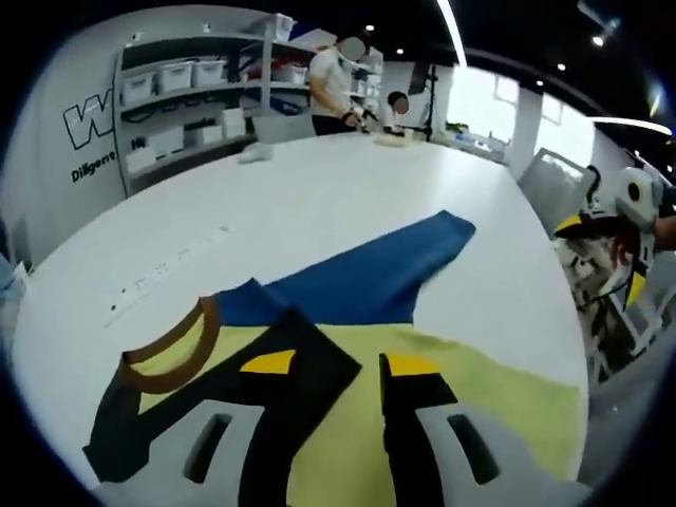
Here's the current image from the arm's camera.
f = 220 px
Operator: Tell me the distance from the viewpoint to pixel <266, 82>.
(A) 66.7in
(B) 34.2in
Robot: A
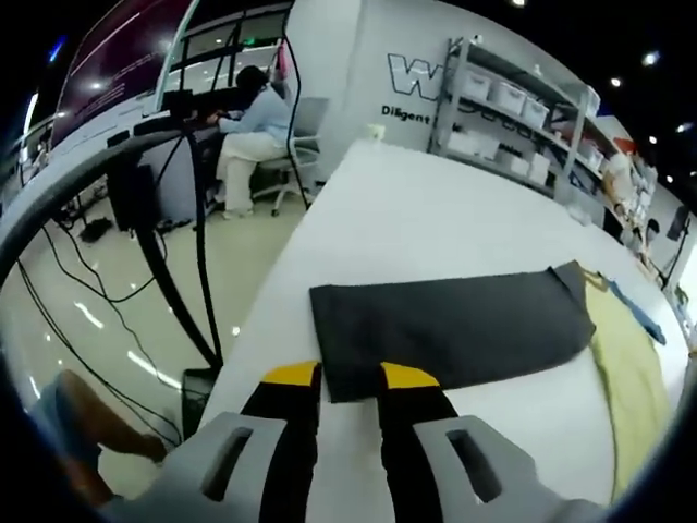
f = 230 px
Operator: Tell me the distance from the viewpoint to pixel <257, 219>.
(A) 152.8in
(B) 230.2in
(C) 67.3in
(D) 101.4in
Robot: C
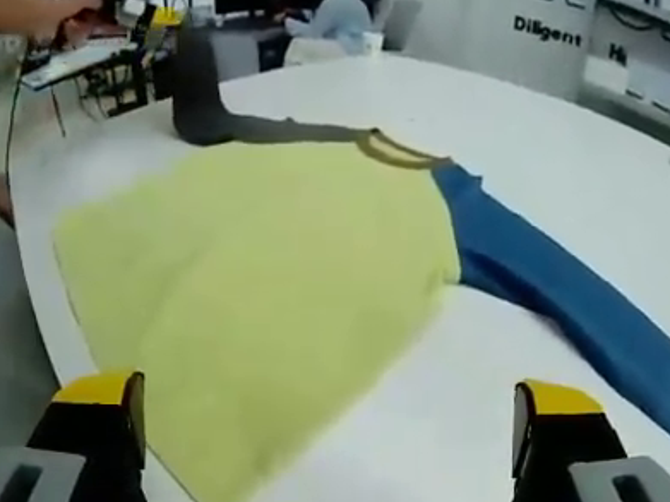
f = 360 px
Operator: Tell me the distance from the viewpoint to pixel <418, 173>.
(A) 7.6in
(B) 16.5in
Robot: B
